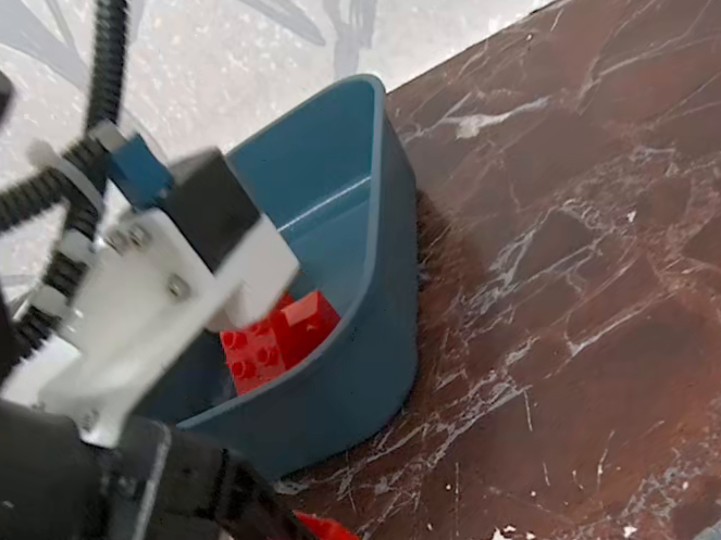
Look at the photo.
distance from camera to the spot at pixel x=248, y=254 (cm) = 23.2
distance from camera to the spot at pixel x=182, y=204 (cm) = 21.8
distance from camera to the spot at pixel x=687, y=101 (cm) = 39.3
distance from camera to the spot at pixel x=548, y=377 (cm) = 31.8
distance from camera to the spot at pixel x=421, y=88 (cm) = 58.4
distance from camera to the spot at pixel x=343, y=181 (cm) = 52.4
